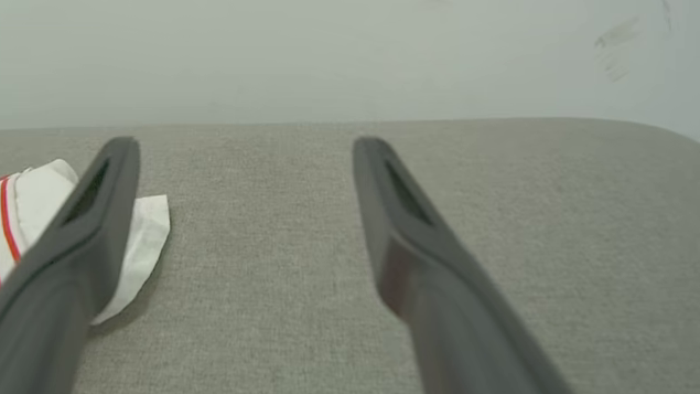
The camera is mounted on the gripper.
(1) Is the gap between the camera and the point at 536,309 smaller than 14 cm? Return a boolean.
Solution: False
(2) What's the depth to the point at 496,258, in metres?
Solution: About 0.342 m
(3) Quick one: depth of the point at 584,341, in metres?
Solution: About 0.298 m
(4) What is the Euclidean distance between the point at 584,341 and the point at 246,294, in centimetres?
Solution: About 17.0 cm
